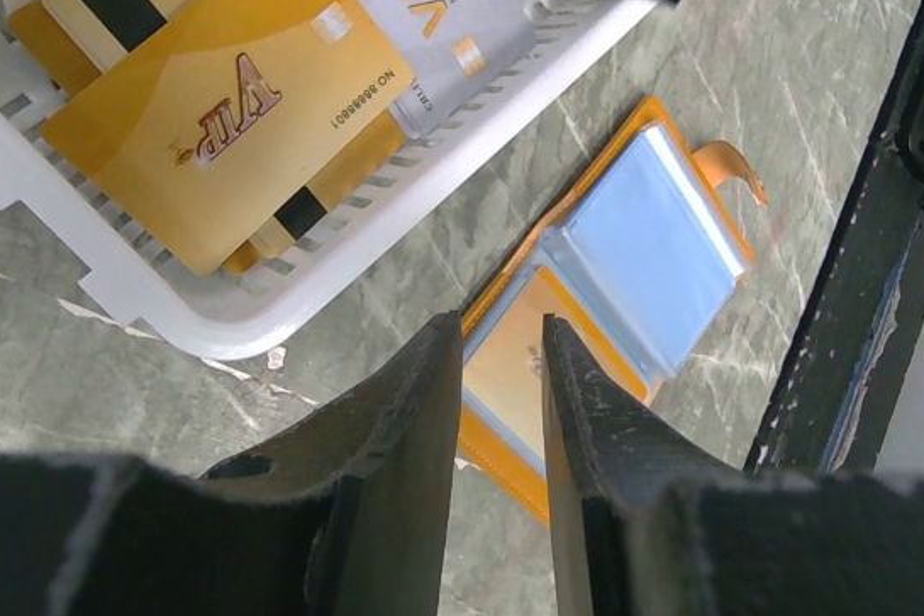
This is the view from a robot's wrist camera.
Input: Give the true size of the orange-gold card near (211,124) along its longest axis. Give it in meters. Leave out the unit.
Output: 0.084
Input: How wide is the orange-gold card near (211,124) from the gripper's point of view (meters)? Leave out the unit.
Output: 0.053
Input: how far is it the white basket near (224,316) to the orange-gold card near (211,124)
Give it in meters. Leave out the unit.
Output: 0.051
